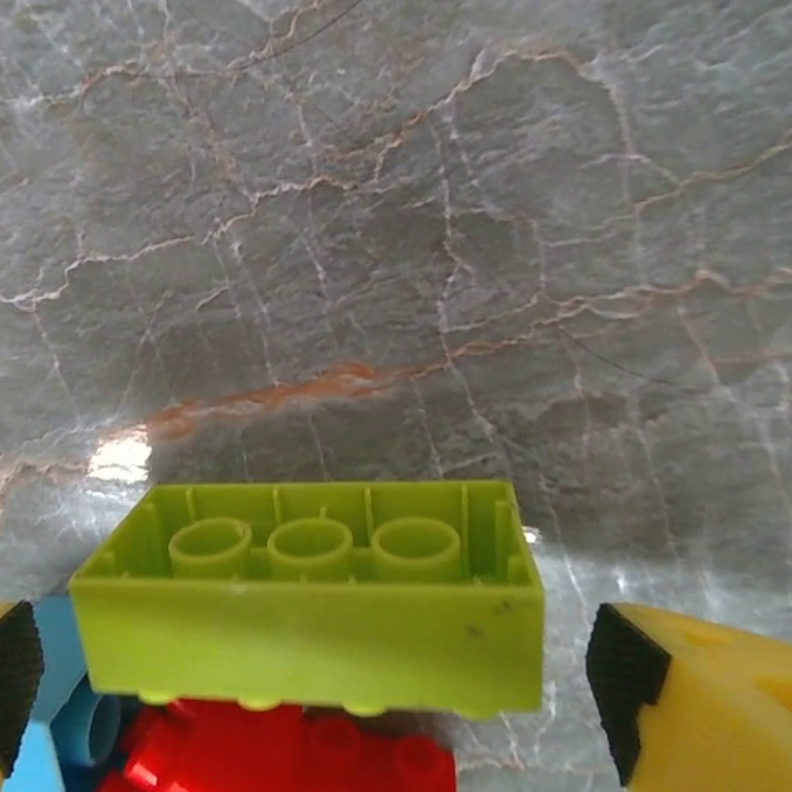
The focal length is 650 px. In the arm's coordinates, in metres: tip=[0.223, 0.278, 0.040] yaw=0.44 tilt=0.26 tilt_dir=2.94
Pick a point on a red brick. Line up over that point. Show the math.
Red brick: pixel (304, 768)
Where the gripper would land: (312, 633)
Gap right in the picture: about -0.004 m
Gap up in the picture: about -0.034 m
Picture right, in the arm's axes = (cos(yaw), sin(yaw)) = (cos(0.44), sin(0.44)) = (0.905, 0.426)
Picture up, in the arm's axes = (-sin(yaw), cos(yaw)) = (-0.426, 0.905)
Move = gap right * picture right + gap up * picture up = -0.004 * (0.905, 0.426) + (-0.034) * (-0.426, 0.905) = (0.011, -0.032) m
Goal = tip + move = (0.223, 0.278) + (0.011, -0.032) = (0.234, 0.246) m
Distance to move = sqrt(0.011^2 + (-0.032)^2) = 0.034 m
Lined up before moving (within 0.02 m)? 0.034 >= 0.02, so no
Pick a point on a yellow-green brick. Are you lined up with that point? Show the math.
Yellow-green brick: pixel (312, 603)
Where the gripper would land: (312, 633)
Gap right in the picture: about 0.001 m
Gap up in the picture: about 0.011 m
Picture right, in the arm's axes = (cos(yaw), sin(yaw)) = (cos(0.44), sin(0.44)) = (0.905, 0.426)
Picture up, in the arm's axes = (-sin(yaw), cos(yaw)) = (-0.426, 0.905)
Move = gap right * picture right + gap up * picture up = 0.001 * (0.905, 0.426) + 0.011 * (-0.426, 0.905) = (-0.004, 0.010) m
Goal = tip + move = (0.223, 0.278) + (-0.004, 0.010) = (0.219, 0.288) m
Distance to move = sqrt((-0.004)^2 + 0.010^2) = 0.011 m
Lined up (within 0.02 m)? 0.011 < 0.02, so yes
